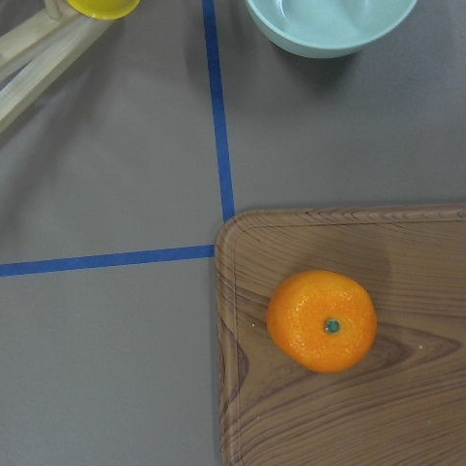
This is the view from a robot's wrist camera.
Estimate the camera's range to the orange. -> Approx. 29.7 cm.
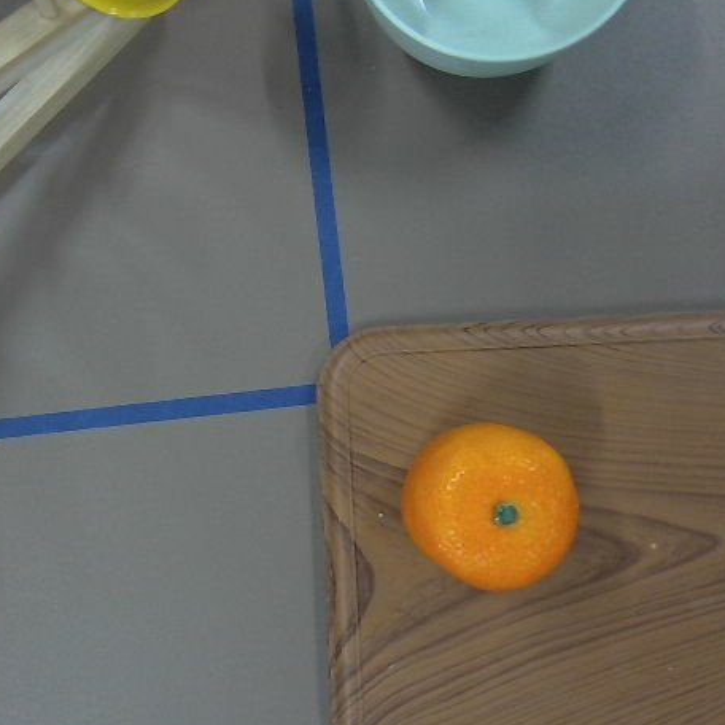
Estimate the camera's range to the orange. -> Approx. 29.8 cm.
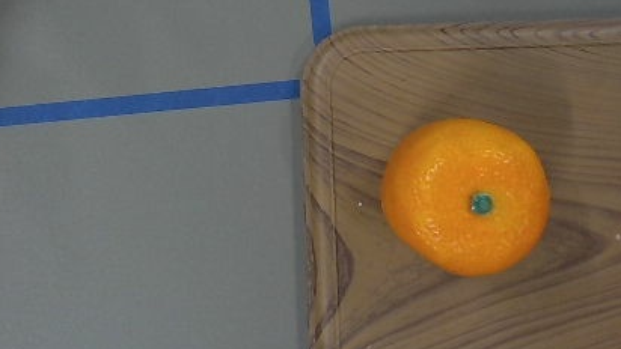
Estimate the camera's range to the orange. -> Approx. 29.8 cm.
